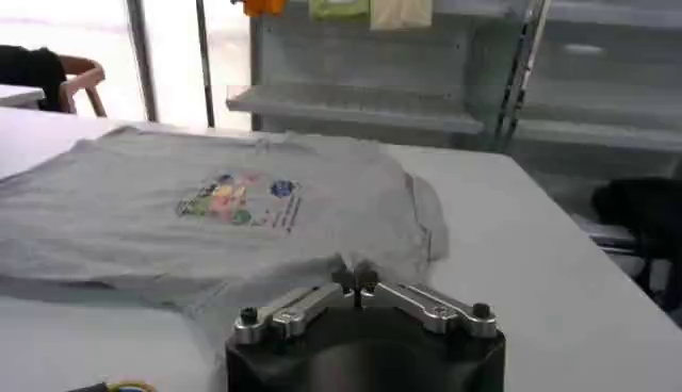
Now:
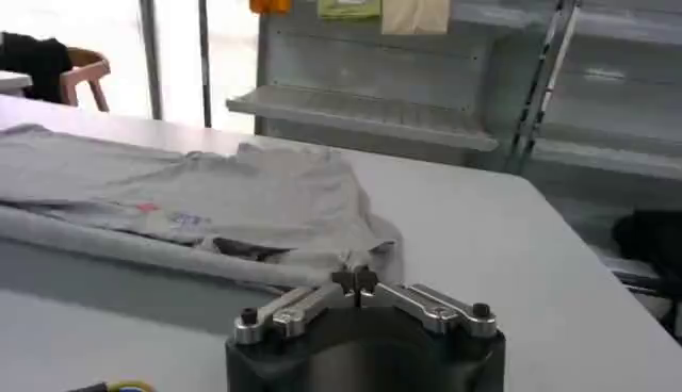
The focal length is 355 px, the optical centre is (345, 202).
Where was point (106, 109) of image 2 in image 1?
[103, 114]
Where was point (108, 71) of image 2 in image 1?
[103, 78]
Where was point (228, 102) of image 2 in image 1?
[228, 102]
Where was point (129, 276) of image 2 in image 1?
[207, 251]
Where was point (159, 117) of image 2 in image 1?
[154, 119]
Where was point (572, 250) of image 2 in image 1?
[550, 212]
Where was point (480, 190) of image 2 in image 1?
[471, 168]
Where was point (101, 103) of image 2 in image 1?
[99, 109]
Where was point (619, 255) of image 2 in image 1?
[598, 221]
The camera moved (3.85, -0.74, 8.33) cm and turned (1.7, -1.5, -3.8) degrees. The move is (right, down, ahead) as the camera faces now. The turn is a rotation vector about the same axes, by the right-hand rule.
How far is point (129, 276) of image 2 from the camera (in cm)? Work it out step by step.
In image 1: (207, 251)
Lens distortion: small
With the camera's turn undone = (207, 251) rotated by (-1.7, 1.5, 3.8) degrees = (214, 252)
Disparity in x = 214 − 129 = 85 px
Pixels from centre = 214 − 345 = -131 px
Depth = (focal length × move right − pixels from centre × move ahead) / disparity = (355 × 3.85 − (-131) × 8.33) / 85 = (1366.75 − (-1091.23)) / 85 = 2457.98 / 85 = 28.9 cm
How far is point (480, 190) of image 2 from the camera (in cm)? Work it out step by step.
In image 1: (471, 168)
Lens distortion: small
With the camera's turn undone = (471, 168) rotated by (-1.7, 1.5, 3.8) degrees = (483, 187)
Disparity in x = 483 − 480 = 3 px, too small to triangulate
Depth by eye ≈ 55.3 cm
